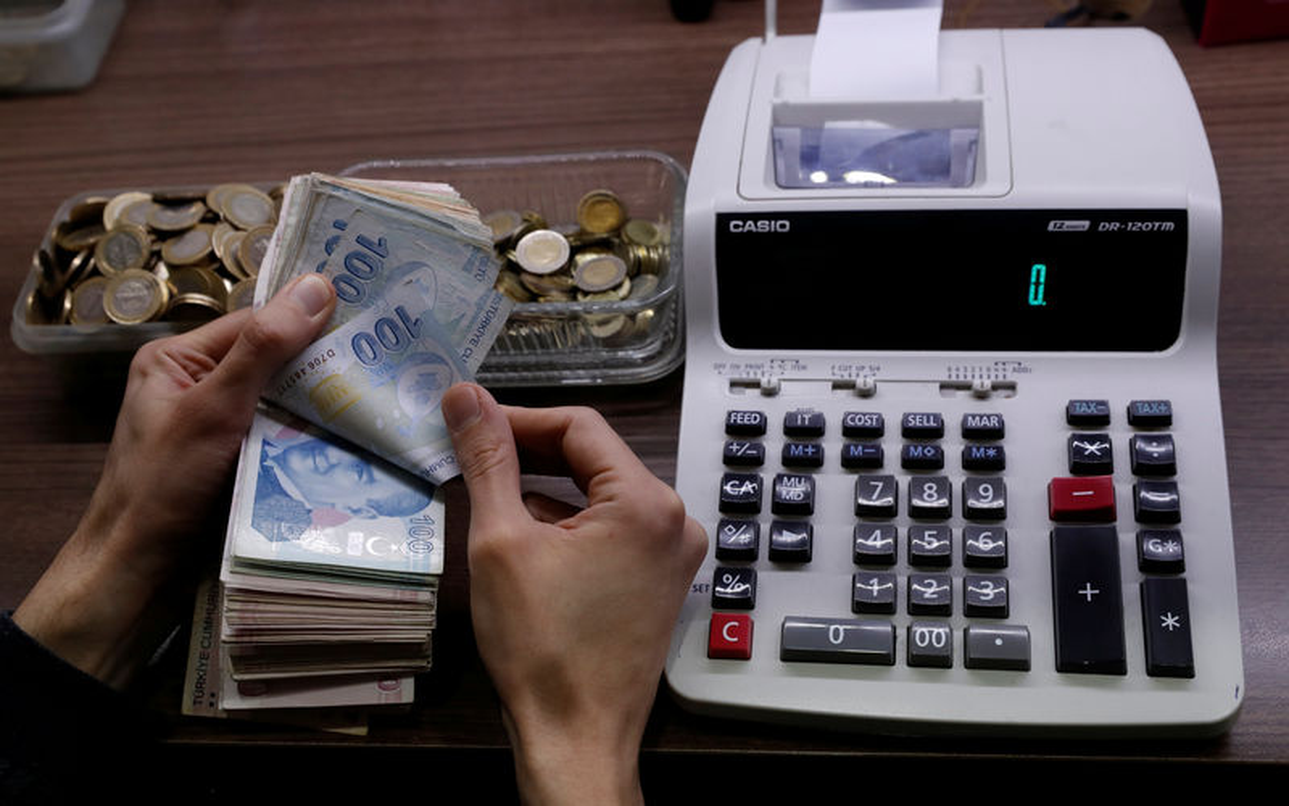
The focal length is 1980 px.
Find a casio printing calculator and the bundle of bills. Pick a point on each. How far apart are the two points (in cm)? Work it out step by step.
Casio printing calculator: at (957, 397), depth ≈ 72.4 cm
Bundle of bills: at (348, 455), depth ≈ 70.1 cm
Gap across the image ≈ 22.1 cm
Depth gap = 72.4 - 70.1 = 2.3 cm
Total distance = sqrt(gap across the image^2 + depth gap^2) = sqrt(22.1^2 + 2.3^2) = 22.2 cm
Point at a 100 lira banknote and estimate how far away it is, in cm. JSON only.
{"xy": [385, 310], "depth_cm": 70.7}
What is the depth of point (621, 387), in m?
0.791
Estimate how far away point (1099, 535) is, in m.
0.677
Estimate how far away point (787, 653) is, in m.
0.670
